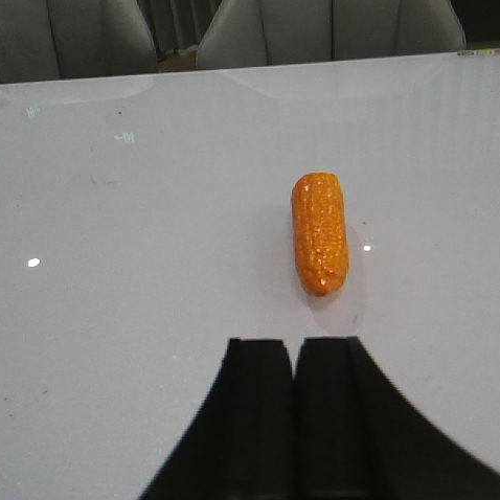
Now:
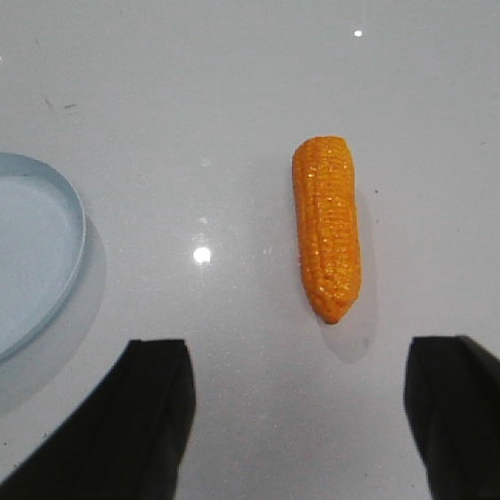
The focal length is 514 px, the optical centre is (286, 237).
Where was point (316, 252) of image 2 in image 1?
[308, 237]
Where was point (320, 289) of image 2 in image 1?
[311, 263]
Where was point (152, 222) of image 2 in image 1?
[166, 246]
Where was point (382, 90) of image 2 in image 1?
[369, 169]
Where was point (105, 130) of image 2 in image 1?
[136, 195]
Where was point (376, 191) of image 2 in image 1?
[364, 225]
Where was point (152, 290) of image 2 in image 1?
[159, 288]
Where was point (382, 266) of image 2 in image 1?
[369, 270]
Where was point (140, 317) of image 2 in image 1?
[146, 306]
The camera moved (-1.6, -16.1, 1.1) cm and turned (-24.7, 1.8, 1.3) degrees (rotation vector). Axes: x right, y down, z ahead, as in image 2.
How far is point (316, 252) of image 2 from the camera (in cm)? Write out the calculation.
In image 1: (308, 237)
Lens distortion: small
Without the rotation = (308, 237) rotated by (24.7, -1.8, -1.3) degrees = (290, 0)
Parallax in y = 0 - 252 = -252 px
Pixels from centre = 0 - 237 = -237 px
Depth = (focal length * move down - pixels from centre * move ahead) / parallax = (514 * (-16.1) - (-237) * 1.1) / (-252) = (-8275.4 - (-260.7)) / (-252) = -8014.7 / (-252) = 31.8 cm
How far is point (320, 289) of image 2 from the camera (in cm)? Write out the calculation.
In image 1: (311, 263)
Lens distortion: small
Without the rotation = (311, 263) rotated by (24.7, -1.8, -1.3) degrees = (294, 31)
Parallax in y = 31 - 289 = -258 px
Pixels from centre = 31 - 237 = -206 px
Depth = (focal length * move down - pixels from centre * move ahead) / parallax = (514 * (-16.1) - (-206) * 1.1) / (-258) = (-8275.4 - (-226.6)) / (-258) = -8048.8 / (-258) = 31.2 cm
